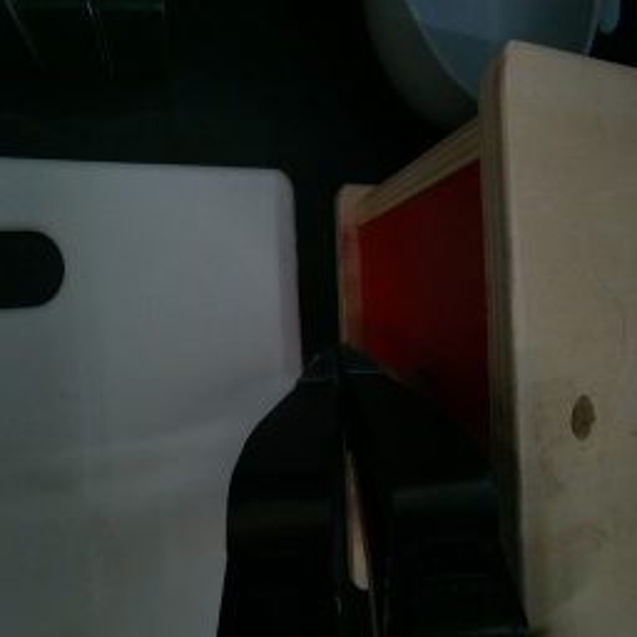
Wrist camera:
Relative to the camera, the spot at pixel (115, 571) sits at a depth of 15.7 cm.
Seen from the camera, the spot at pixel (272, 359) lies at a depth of 18.1 cm.
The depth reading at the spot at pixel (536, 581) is 9.2 cm.
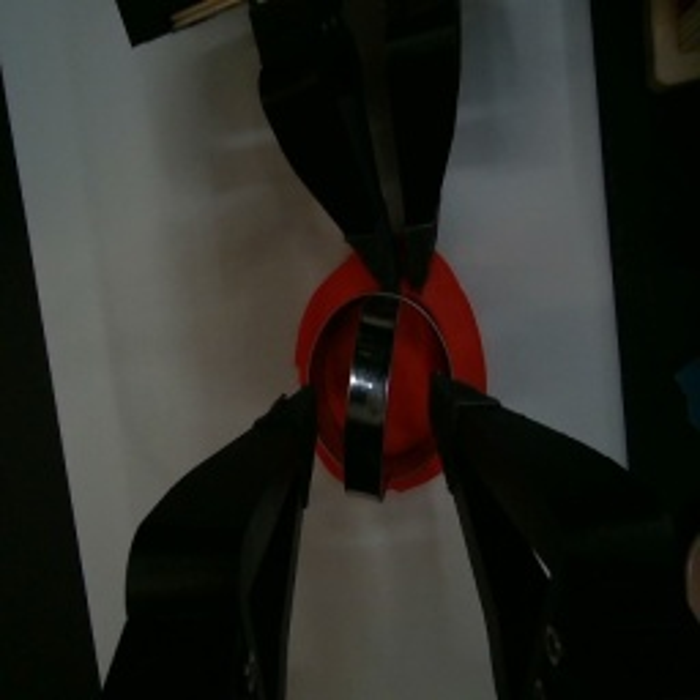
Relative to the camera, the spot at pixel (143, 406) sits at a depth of 22.3 cm.
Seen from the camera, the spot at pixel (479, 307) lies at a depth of 19.2 cm.
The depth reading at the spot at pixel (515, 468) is 8.6 cm.
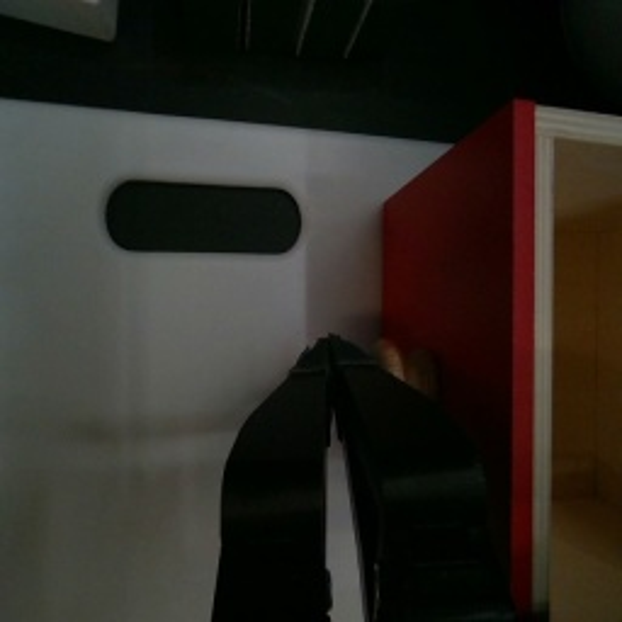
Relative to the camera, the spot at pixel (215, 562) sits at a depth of 16.5 cm.
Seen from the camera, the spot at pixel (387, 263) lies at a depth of 17.9 cm.
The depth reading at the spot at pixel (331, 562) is 17.7 cm.
